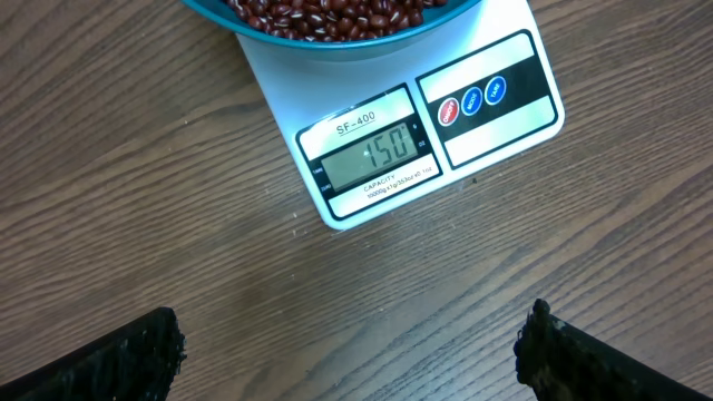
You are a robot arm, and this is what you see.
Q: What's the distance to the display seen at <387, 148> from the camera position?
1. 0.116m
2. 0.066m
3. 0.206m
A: 3. 0.206m
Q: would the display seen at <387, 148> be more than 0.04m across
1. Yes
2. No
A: 2. No
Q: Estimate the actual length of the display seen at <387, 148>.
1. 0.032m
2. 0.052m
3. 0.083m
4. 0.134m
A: 2. 0.052m
